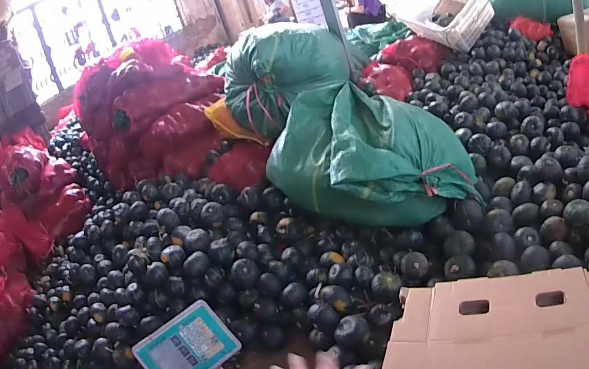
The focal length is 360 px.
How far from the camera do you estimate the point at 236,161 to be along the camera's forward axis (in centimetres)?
191.7

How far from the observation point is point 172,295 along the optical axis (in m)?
1.247

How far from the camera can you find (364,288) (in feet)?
3.592

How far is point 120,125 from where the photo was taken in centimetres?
224.7

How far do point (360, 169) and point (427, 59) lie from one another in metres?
1.336

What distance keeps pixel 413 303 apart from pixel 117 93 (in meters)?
2.362

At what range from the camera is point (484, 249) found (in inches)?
38.29

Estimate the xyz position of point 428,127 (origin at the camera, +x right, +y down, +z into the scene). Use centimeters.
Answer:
(45.7, -19.1, 116.8)

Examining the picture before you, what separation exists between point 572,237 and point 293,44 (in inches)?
53.68

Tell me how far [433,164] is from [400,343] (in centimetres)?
67.7

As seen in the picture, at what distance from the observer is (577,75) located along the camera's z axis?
1.191 metres

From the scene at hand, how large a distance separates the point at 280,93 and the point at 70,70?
5.778 meters

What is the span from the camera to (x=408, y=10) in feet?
7.441

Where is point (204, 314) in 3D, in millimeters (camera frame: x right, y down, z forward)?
(-237, 331, 857)

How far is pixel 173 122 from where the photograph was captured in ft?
6.967

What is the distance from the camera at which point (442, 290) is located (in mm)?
637

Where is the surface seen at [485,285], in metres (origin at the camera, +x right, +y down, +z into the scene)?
(0.343, 0.208, 0.600)

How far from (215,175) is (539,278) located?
67.19 inches
